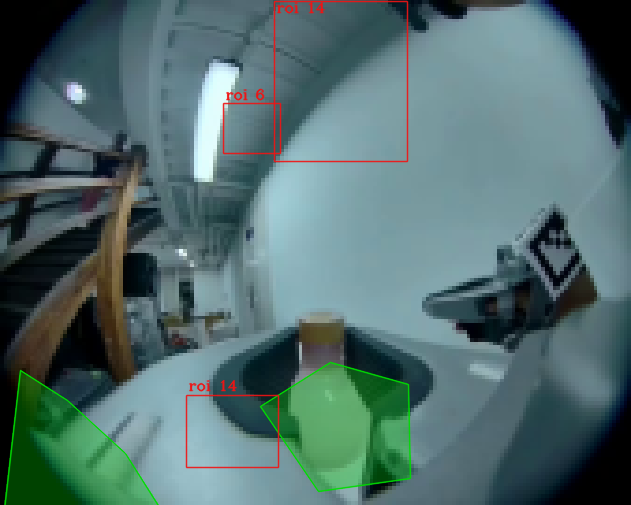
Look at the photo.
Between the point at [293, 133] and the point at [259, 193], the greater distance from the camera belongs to the point at [259, 193].
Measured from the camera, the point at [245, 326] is 211.3cm away.
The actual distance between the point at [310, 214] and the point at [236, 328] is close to 347.6cm.
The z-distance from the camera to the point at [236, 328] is 295.8cm.
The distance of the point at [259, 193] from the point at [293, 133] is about 66.8cm.
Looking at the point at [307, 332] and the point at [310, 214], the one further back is the point at [310, 214].
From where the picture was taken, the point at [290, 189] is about 90.1cm away.
